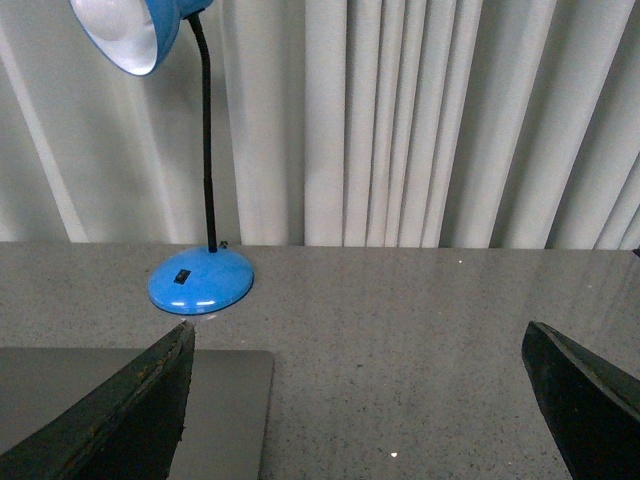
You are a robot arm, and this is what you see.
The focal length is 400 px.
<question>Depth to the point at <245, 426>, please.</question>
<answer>0.349 metres</answer>
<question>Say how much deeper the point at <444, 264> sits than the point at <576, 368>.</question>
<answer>0.506 metres</answer>
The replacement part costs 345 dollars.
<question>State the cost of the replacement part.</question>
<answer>The replacement part costs 345 dollars.</answer>
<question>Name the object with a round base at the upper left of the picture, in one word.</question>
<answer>Lamp</answer>
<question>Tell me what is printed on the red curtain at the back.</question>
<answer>The curtain at the back is pale grey or white rather than red, and it has no visible print.</answer>
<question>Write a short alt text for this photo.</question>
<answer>A blue desk lamp stands on a speckled grey surface in front of pale curtains, with dark gripper fingers at the lower edges.</answer>
